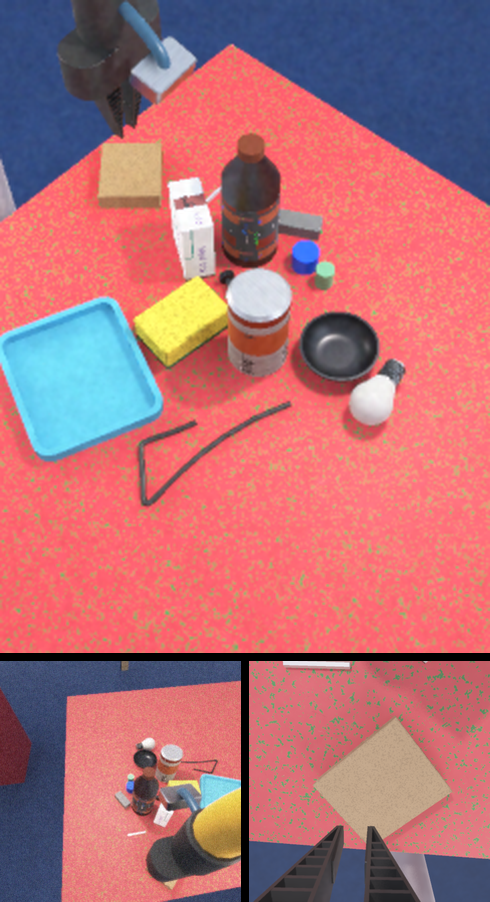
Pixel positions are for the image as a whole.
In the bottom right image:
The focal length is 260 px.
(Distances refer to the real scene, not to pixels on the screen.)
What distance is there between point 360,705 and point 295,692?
5.5 centimetres

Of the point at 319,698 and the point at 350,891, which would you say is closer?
the point at 319,698

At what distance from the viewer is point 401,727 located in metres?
0.191

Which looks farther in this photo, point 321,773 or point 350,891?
point 350,891

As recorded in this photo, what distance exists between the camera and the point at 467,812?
235 mm

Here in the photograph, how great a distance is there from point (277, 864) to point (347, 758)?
122.8 centimetres

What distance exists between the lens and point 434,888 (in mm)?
1256

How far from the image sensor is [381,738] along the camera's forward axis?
0.637 feet

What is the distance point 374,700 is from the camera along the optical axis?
209 mm

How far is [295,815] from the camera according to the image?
247 mm

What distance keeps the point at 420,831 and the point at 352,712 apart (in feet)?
0.418

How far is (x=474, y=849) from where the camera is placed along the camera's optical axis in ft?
0.808

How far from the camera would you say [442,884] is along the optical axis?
1.245 meters

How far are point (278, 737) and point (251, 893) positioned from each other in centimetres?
137.7

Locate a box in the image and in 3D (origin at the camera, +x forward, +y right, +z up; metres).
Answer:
[382,782], at (0.205, 0.011, -0.001)

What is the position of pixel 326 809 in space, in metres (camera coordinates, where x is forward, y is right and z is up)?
(0.243, -0.040, -0.026)

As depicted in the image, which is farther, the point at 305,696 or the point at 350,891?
the point at 350,891

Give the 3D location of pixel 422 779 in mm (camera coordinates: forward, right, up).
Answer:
(202, 42, 2)
